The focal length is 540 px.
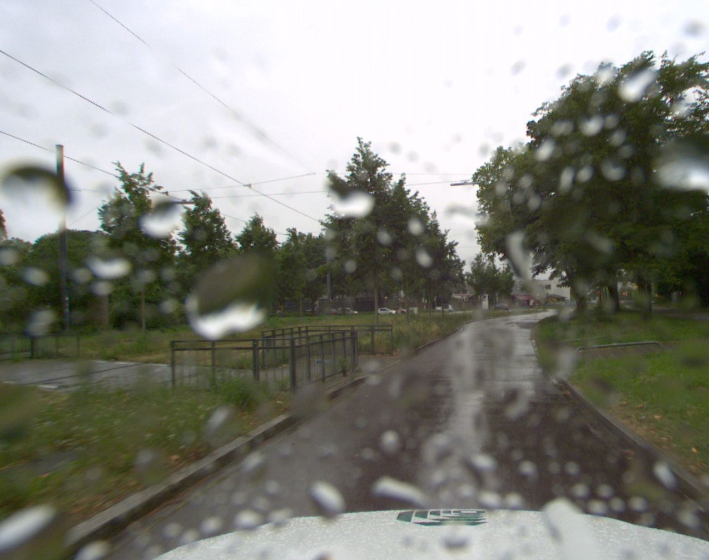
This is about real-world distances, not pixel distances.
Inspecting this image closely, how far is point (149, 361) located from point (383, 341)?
7.15 meters

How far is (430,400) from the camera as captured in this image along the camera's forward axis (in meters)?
8.66

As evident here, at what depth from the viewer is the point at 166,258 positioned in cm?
2349

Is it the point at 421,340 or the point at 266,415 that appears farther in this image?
the point at 421,340

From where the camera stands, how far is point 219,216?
95.1 ft

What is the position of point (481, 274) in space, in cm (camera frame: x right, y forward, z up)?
(1428, 5760, 56)

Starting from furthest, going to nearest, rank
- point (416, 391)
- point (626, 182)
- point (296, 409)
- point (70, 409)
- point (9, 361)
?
point (626, 182) → point (9, 361) → point (416, 391) → point (296, 409) → point (70, 409)

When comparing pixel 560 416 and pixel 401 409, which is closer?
pixel 560 416

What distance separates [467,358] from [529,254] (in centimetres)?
2555

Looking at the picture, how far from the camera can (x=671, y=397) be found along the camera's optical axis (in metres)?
6.74

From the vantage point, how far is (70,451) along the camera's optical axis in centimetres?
619

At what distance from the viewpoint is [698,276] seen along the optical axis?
40.4 m

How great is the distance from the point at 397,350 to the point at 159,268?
1210cm

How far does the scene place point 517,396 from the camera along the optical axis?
8.63m

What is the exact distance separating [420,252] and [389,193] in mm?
6861

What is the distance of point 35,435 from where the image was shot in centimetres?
640

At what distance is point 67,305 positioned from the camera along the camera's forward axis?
116 feet

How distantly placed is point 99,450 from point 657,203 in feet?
77.2

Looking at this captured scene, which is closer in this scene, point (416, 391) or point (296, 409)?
point (296, 409)

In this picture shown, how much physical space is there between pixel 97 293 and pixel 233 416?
111ft

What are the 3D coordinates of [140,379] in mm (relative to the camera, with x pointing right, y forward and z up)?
(-3053, 8443, -1461)

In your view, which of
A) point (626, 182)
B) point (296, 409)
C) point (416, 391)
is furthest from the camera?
point (626, 182)

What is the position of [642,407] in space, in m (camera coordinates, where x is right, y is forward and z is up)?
(3.92, 6.73, -1.70)
